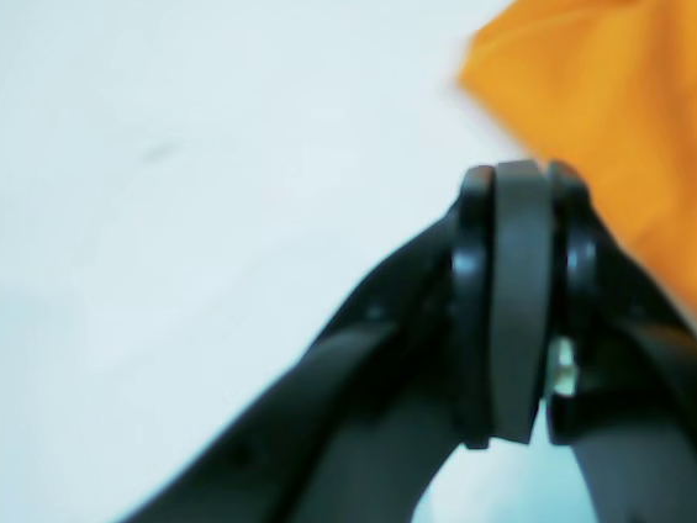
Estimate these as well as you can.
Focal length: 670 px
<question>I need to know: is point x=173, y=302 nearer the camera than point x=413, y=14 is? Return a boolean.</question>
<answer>true</answer>
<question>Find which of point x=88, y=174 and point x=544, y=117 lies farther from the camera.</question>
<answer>point x=544, y=117</answer>
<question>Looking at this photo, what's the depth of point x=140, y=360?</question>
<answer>around 15.7 centimeters</answer>
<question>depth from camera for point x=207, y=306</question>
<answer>around 16.3 centimeters</answer>
